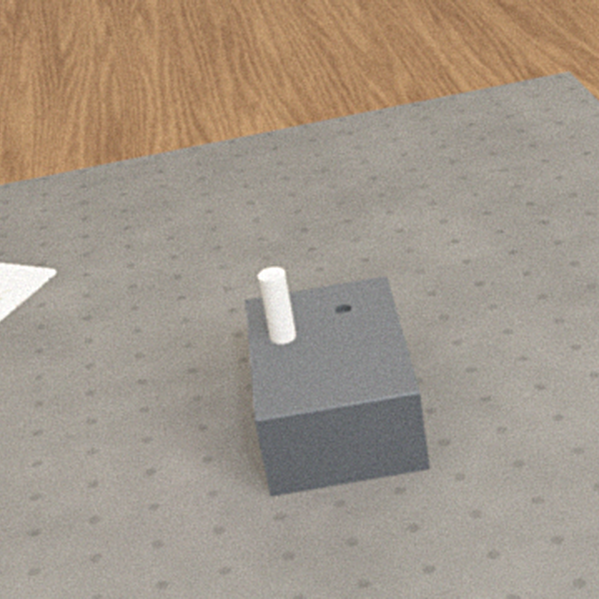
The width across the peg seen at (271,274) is 0.010 meters.
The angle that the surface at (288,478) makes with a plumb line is 0°.
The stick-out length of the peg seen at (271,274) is 0.029 meters.
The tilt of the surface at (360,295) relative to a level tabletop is 0°.
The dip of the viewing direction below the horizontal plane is 29°.
